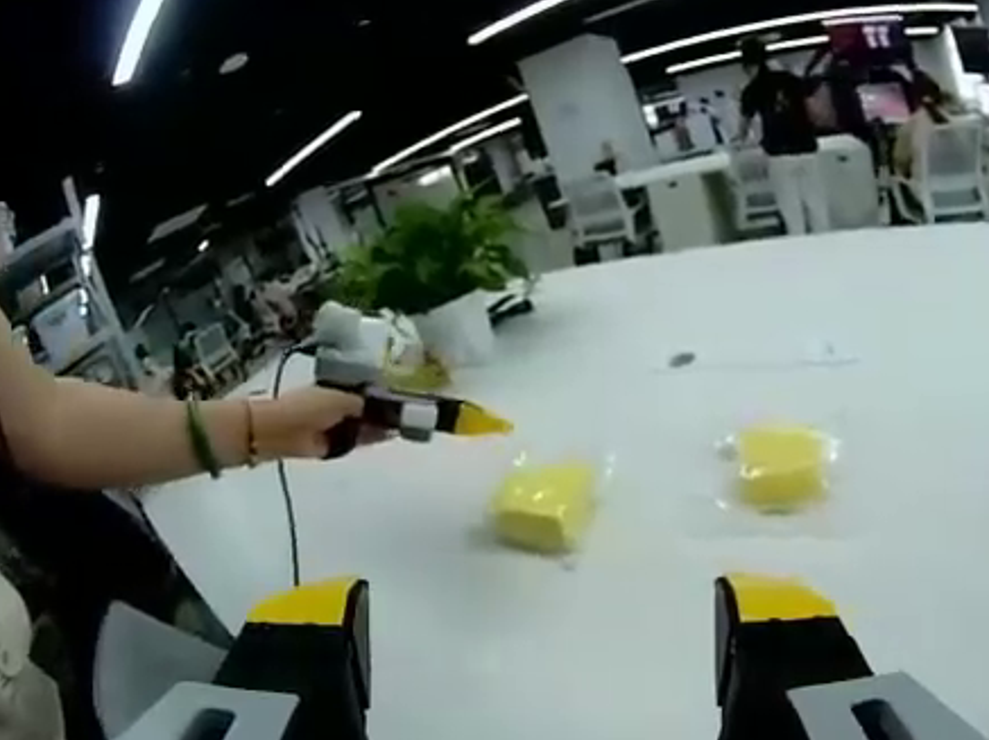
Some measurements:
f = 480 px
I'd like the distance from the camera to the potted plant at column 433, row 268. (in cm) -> 79.1 cm
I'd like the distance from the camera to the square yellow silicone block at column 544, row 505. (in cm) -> 41.3 cm
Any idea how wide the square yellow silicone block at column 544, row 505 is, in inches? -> 3.7 in
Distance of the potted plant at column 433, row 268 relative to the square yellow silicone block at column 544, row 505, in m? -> 0.516 m
